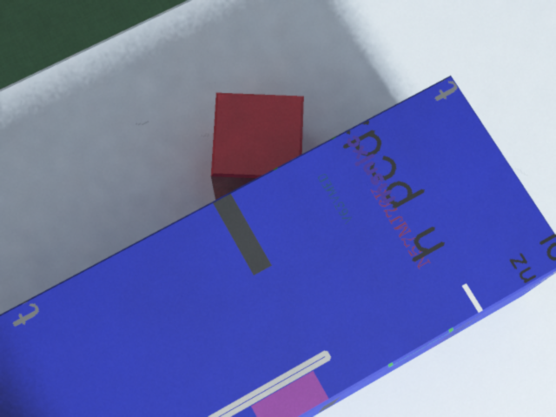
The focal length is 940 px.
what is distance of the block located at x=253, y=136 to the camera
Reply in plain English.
Depth: 36.1 cm.

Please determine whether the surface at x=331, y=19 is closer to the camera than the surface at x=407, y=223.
no

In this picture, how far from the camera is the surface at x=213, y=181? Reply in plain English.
About 36.3 cm.

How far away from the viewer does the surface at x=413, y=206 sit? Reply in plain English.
It's 32.0 cm away.

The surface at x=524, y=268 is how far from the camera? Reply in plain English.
About 31.4 cm.

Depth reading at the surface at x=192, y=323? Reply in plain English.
Somewhere near 30.8 cm.

